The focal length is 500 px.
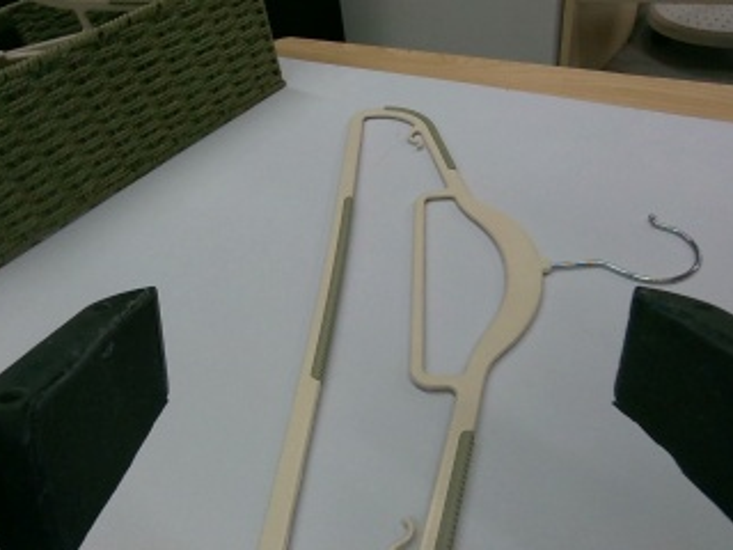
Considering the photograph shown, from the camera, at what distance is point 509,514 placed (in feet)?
0.63

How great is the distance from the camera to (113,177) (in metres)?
0.41

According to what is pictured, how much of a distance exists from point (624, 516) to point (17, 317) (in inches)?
14.46

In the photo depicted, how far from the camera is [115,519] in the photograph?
0.22 metres

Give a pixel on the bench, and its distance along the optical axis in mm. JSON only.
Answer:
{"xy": [147, 264], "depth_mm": 344}

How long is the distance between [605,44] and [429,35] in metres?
0.56

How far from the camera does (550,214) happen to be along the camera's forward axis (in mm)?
311

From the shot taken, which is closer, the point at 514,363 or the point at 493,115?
the point at 514,363

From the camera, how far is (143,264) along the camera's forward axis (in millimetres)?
345

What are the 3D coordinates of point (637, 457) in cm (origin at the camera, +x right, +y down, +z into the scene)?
(10.7, 7.2, 20.1)

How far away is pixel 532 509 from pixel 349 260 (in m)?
0.17

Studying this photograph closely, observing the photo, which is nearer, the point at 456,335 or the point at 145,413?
the point at 145,413

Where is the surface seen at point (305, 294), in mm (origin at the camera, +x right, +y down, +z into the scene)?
(-37, 12, 298)

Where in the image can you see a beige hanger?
(479, 285)

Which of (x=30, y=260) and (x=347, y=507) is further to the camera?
(x=30, y=260)

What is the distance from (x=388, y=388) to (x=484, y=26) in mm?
1512

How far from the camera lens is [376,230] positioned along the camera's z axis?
0.33 m

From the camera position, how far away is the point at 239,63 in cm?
47.0

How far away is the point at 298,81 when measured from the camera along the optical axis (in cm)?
53.1
